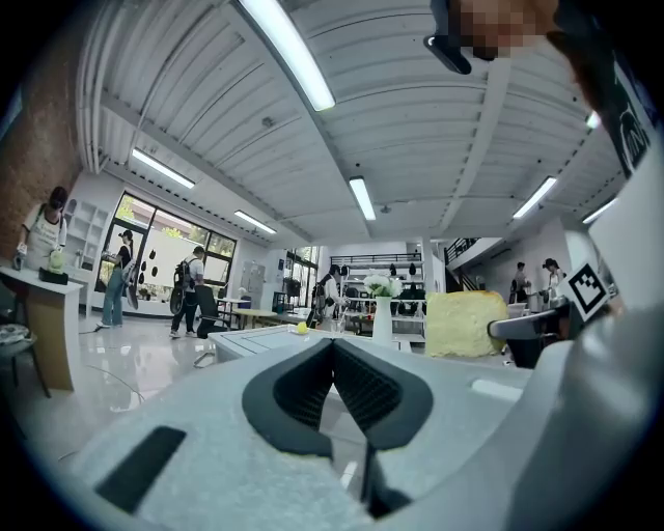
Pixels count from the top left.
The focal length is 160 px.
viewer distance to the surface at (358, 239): 4.40 m.
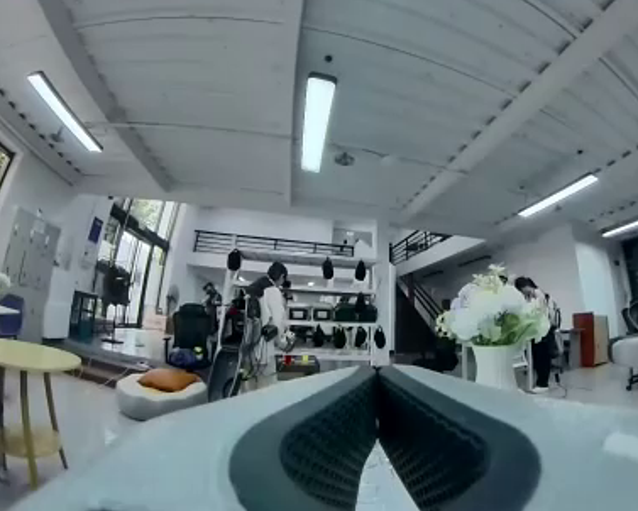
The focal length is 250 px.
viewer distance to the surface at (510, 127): 1.73 m.
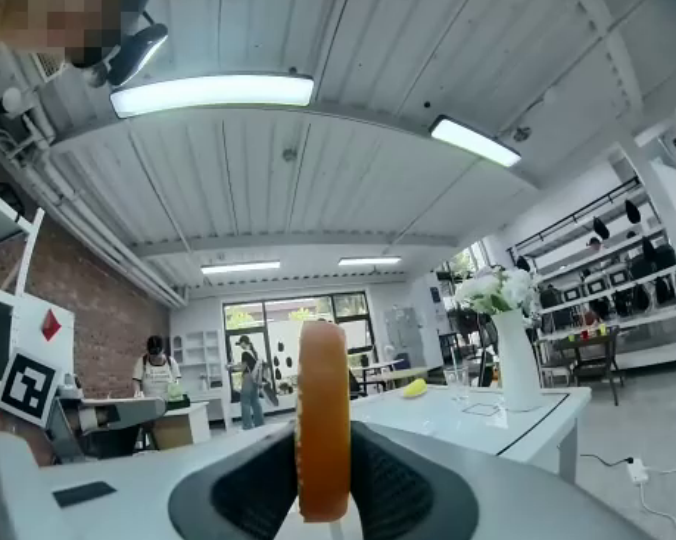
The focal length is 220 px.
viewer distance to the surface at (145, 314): 2.93 m.
